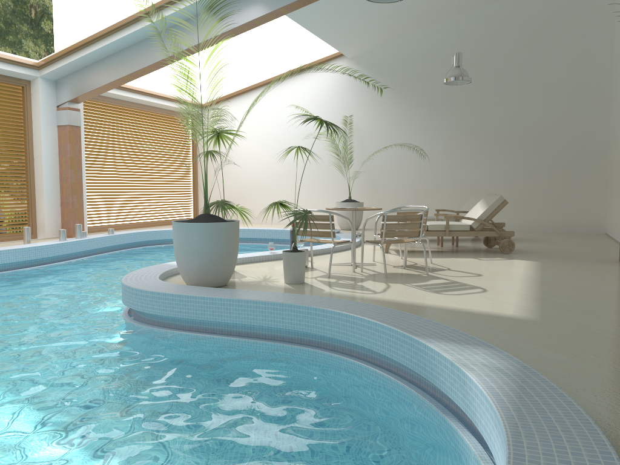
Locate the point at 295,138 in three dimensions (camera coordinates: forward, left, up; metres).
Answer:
(13.93, 0.38, 2.43)

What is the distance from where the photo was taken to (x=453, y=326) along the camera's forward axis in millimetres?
3753

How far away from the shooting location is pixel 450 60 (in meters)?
12.2

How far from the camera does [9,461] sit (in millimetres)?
2415

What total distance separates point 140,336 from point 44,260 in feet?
16.8

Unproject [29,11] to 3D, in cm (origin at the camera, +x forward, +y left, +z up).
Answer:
(1995, 1040, 822)

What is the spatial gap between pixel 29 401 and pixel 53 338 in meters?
1.38

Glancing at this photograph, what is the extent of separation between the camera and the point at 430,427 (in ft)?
9.02

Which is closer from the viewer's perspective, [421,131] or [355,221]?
[355,221]

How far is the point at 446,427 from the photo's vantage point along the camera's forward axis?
9.04 feet

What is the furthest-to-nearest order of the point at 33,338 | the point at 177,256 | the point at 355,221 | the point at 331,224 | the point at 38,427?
the point at 355,221 > the point at 331,224 > the point at 177,256 > the point at 33,338 > the point at 38,427

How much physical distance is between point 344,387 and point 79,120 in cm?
926

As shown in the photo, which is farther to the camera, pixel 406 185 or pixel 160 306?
pixel 406 185

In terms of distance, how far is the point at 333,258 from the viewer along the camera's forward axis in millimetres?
7379

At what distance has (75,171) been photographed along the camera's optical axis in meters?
10.6

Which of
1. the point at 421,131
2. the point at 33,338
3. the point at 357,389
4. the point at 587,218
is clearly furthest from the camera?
the point at 421,131

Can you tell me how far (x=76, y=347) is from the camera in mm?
4159

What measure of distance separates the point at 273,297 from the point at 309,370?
0.91 meters

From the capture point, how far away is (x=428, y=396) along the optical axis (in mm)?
3134

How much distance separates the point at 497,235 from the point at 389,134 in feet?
18.5

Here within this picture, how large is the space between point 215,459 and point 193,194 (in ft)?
43.3

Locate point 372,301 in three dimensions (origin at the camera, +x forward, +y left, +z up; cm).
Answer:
(458, -53, -59)

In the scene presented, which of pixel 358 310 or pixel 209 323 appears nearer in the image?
pixel 358 310
